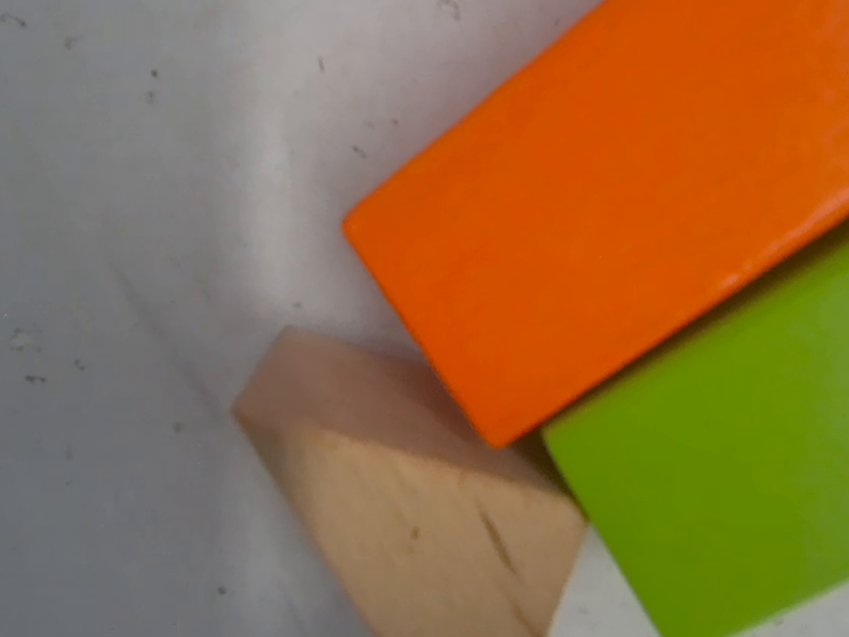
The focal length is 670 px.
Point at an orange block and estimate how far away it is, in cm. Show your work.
Location: (786, 65)
Endpoints: (590, 14), (765, 270)
Apparent size = √((765 − 590)² + (270 − 14)²) = 310 px
True size ≈ 2.9 cm
Distance from the camera = focal length × true size ÷ apparent size = 670 × 2.9 ÷ 310 = 6.3 cm
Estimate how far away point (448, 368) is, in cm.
7.3
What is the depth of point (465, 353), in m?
0.072
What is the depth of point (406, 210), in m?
0.071
